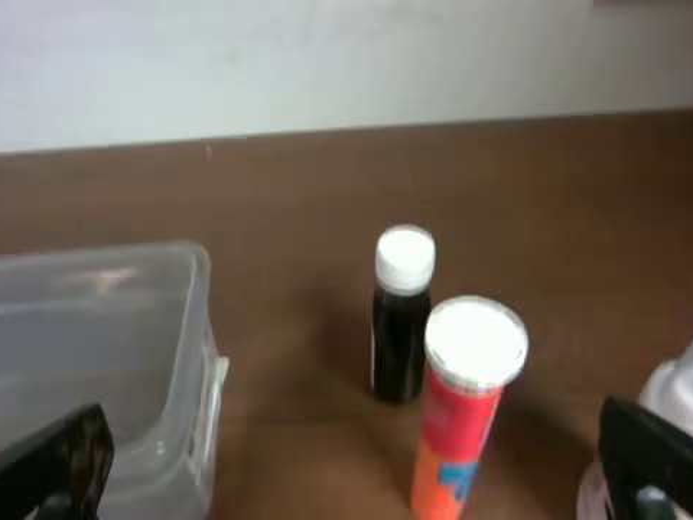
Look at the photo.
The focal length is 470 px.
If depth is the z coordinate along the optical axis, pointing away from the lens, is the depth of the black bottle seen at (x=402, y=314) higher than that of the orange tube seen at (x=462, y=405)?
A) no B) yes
B
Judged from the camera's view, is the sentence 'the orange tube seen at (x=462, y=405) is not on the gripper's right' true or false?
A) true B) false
B
